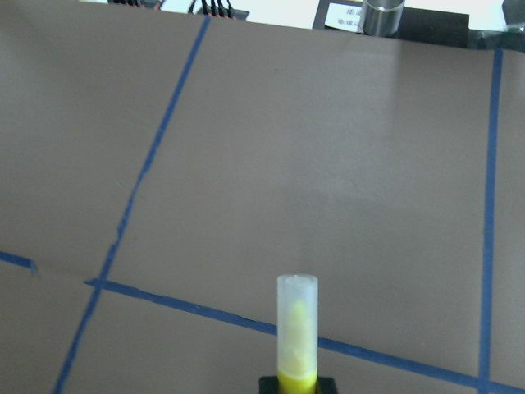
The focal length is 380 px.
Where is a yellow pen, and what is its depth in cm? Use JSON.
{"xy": [296, 289], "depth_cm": 14.7}
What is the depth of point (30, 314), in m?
0.468
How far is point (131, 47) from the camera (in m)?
0.630
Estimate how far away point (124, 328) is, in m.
0.442
